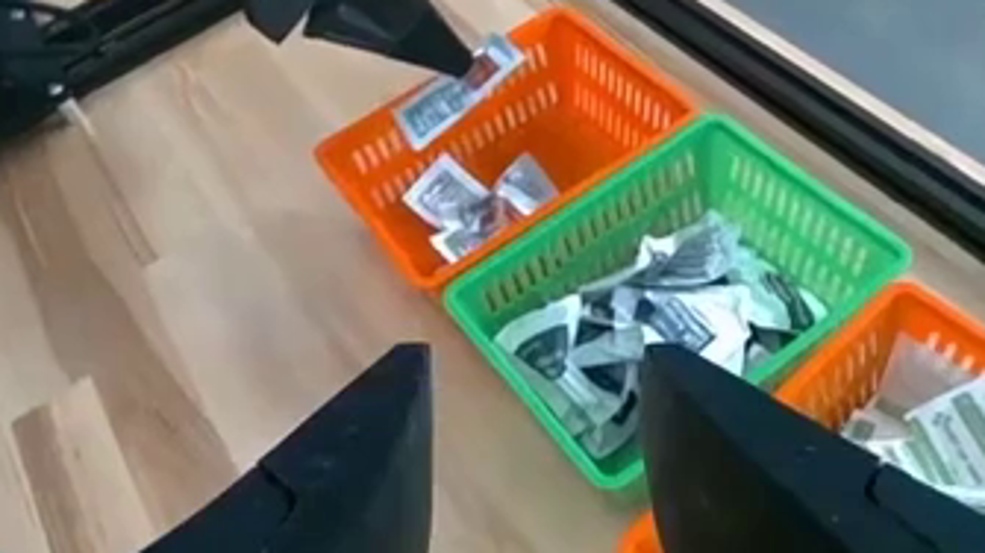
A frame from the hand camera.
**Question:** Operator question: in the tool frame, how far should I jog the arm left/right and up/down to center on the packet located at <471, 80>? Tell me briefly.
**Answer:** Go 0.4 cm to the left and 4.3 cm down.

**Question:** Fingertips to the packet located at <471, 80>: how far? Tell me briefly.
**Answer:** The gap is 35.0 cm.

